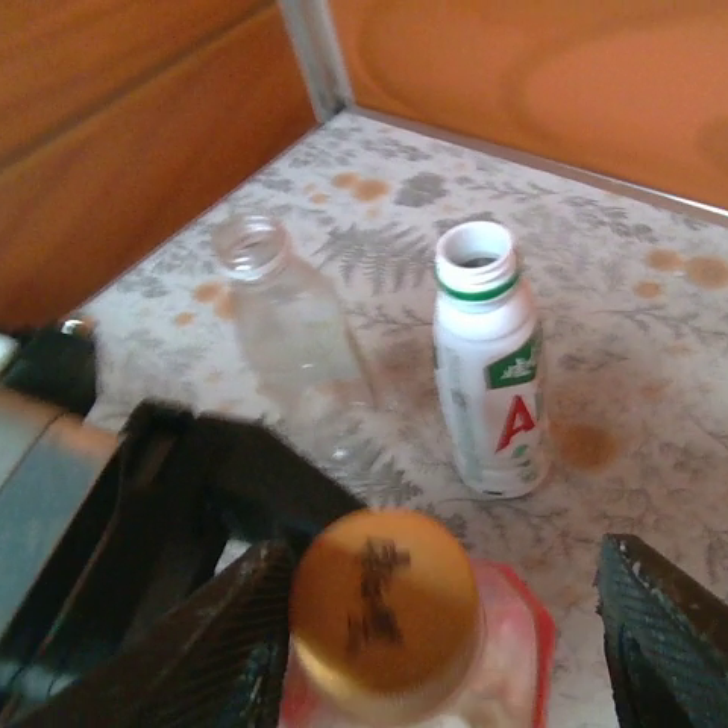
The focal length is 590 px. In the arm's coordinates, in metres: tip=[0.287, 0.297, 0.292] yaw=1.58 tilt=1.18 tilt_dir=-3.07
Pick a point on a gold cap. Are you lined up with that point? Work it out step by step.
Gold cap: pixel (384, 607)
Going straight down, the gripper lands at: (448, 567)
Error right in the picture ≈ -0.008 m
Error up in the picture ≈ -0.008 m
Picture right, in the arm's axes = (cos(yaw), sin(yaw)) = (cos(1.58), sin(1.58)) = (-0.009, 1.000)
Picture up, in the arm's axes = (-sin(yaw), cos(yaw)) = (-1.000, -0.009)
Move = error right × picture right + error up × picture up = -0.008 × (-0.009, 1.000) + (-0.008) × (-1.000, -0.009) = (0.008, -0.008) m
Target = tip + move = (0.287, 0.297) + (0.008, -0.008) = (0.295, 0.289) m
Length of the move = √(0.008² + (-0.008)²) = 0.011 m
Lined up (within 0.02 m)? 0.011 < 0.02, so yes
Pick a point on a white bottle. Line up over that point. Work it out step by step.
White bottle: pixel (486, 319)
Going straight down, the gripper lands at: (448, 567)
Error right in the picture ≈ 0.005 m
Error up in the picture ≈ 0.161 m
Picture right, in the arm's axes = (cos(yaw), sin(yaw)) = (cos(1.58), sin(1.58)) = (-0.009, 1.000)
Picture up, in the arm's axes = (-sin(yaw), cos(yaw)) = (-1.000, -0.009)
Move = error right × picture right + error up × picture up = 0.005 × (-0.009, 1.000) + 0.161 × (-1.000, -0.009) = (-0.161, 0.004) m
Target = tip + move = (0.287, 0.297) + (-0.161, 0.004) = (0.126, 0.301) m
Length of the move = √((-0.161)² + 0.004²) = 0.161 m
Lined up before moving (within 0.02 m)? 0.161 ≥ 0.02, so no
